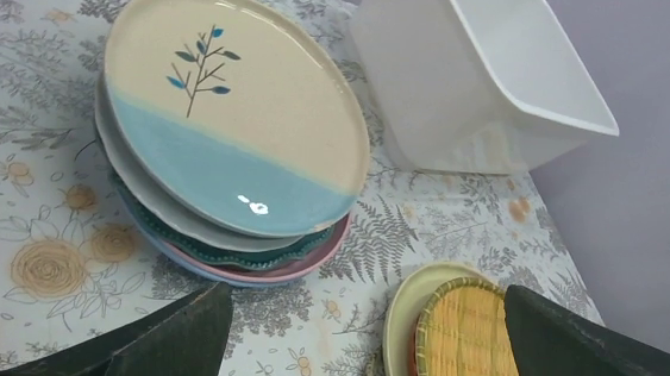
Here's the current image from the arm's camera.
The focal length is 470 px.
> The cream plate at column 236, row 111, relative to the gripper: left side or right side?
Left.
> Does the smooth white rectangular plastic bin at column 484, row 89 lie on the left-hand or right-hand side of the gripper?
Hmm, right.
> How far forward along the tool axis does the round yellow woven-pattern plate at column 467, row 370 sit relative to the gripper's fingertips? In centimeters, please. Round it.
Close to 10 centimeters.
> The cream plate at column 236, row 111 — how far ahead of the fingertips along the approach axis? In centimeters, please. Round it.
That'd be 20 centimeters.
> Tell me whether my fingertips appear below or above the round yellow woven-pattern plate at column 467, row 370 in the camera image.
The fingertips appear above the round yellow woven-pattern plate at column 467, row 370 in the camera image.
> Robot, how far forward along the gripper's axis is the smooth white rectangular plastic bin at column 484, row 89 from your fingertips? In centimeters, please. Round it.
It's 32 centimeters.
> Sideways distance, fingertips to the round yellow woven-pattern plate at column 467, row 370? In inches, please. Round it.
About 4 inches to the right.
